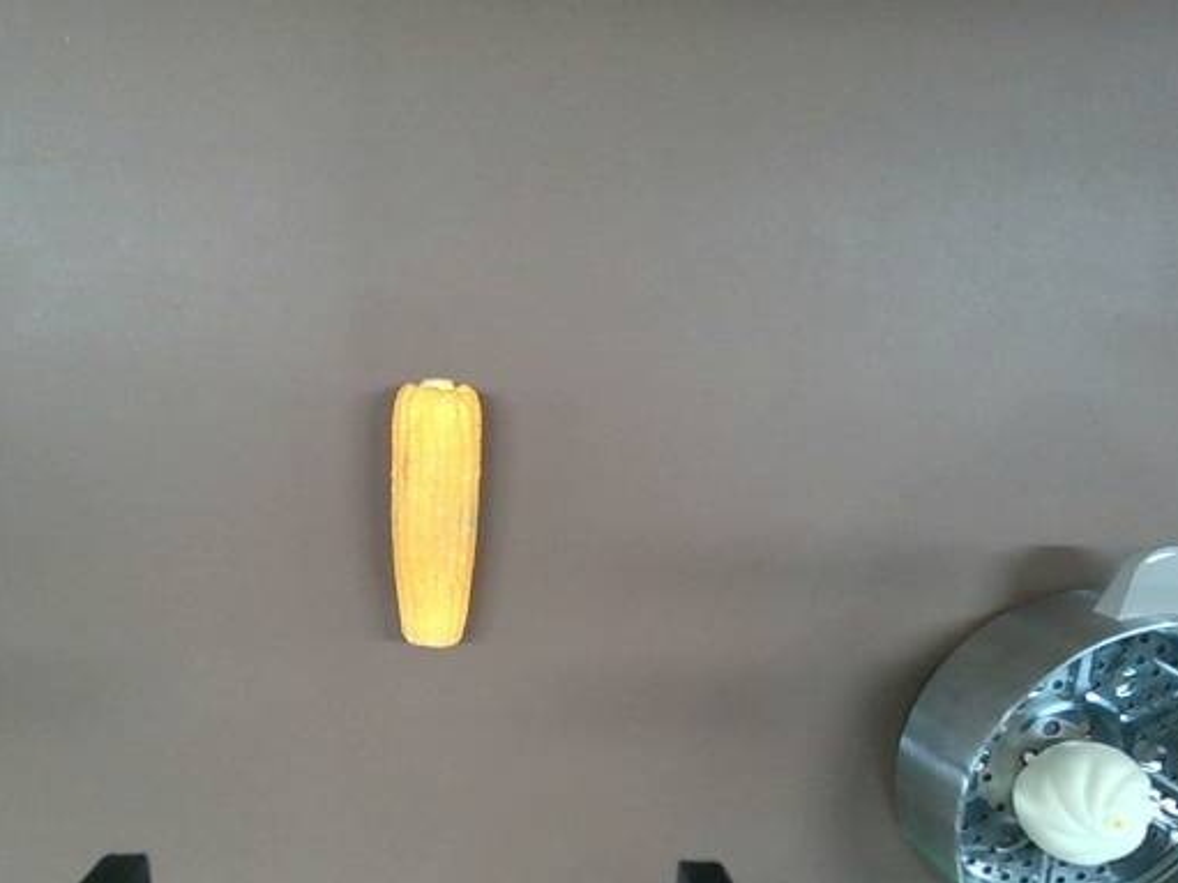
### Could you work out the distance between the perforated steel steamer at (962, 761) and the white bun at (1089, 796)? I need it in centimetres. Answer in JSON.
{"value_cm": 10.9}

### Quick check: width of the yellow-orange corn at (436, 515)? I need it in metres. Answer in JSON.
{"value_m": 0.051}

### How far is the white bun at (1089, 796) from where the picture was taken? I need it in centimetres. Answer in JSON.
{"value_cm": 55.1}

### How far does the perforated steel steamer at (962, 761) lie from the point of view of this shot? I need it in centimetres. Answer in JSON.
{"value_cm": 51.6}

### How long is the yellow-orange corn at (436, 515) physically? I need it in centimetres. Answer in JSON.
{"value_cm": 15.6}

